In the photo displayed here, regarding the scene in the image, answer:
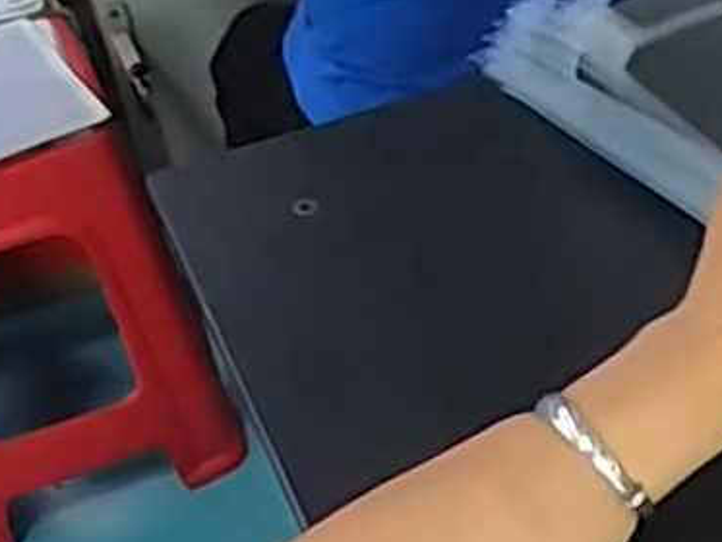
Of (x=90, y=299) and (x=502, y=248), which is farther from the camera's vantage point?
(x=90, y=299)

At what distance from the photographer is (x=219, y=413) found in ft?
4.783

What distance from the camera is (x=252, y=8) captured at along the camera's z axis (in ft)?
4.673

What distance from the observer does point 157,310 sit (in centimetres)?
136.9

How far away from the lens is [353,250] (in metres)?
0.655

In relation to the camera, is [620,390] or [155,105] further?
[155,105]

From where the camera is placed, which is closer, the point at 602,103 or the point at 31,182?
the point at 602,103

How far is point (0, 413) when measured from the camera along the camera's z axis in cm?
169.5

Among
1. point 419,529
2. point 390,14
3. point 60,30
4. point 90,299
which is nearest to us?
point 419,529

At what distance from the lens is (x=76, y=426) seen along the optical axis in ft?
4.789

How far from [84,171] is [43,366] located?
49.9 cm

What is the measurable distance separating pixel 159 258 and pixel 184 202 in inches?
25.11

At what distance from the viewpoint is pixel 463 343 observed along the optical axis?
2.064 ft

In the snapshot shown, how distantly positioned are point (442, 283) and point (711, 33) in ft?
0.703

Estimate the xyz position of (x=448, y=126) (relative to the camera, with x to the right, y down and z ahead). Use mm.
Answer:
(47, -78, 697)

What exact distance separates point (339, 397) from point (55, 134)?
2.484 ft

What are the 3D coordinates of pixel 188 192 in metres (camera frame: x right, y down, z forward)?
(-0.091, -0.042, 0.694)

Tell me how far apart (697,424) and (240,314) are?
0.805 feet

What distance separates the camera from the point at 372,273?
648mm

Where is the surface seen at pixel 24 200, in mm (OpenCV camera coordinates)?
(-320, -68, 1264)

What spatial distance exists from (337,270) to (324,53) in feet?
1.474

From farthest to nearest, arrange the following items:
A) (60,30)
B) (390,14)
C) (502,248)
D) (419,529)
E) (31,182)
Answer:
(60,30), (31,182), (390,14), (502,248), (419,529)

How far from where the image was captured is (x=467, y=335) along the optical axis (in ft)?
2.067
